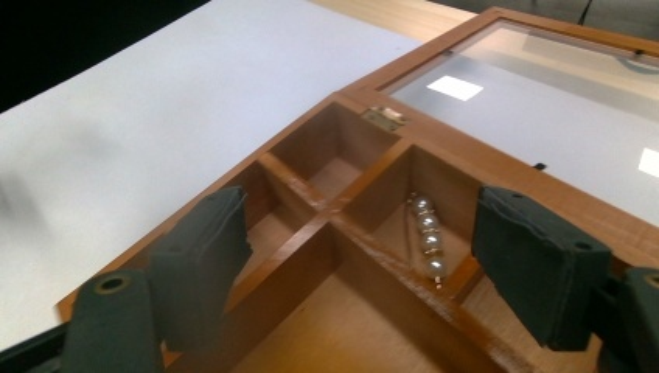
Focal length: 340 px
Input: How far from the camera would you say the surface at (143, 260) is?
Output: The surface at (143, 260) sits about 17.7 centimeters away.
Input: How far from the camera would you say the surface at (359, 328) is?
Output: The surface at (359, 328) sits about 17.7 centimeters away.
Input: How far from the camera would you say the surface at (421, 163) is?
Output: The surface at (421, 163) sits about 18.7 centimeters away.
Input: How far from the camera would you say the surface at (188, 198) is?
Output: The surface at (188, 198) sits about 25.8 centimeters away.
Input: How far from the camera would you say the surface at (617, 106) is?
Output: The surface at (617, 106) sits about 22.9 centimeters away.
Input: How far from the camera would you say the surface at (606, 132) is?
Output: The surface at (606, 132) sits about 21.9 centimeters away.
